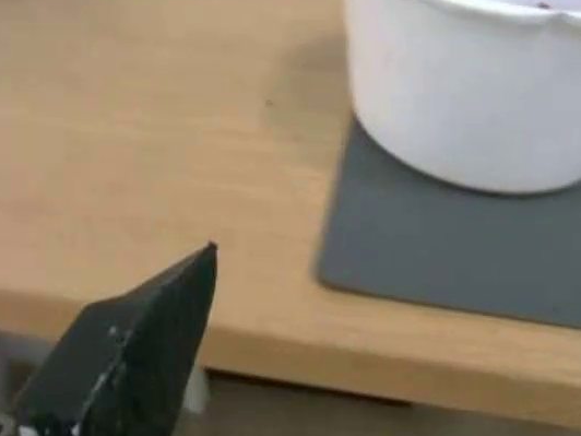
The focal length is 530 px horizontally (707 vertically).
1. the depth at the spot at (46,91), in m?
Estimated at 0.439 m.
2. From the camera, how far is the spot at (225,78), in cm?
45.4 cm, roughly.
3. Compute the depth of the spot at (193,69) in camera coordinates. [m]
Approximately 0.467 m.
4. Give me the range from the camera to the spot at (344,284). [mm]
280 mm from the camera.
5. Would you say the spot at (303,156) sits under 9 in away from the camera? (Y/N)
N
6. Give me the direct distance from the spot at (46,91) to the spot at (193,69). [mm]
Looks like 109 mm.
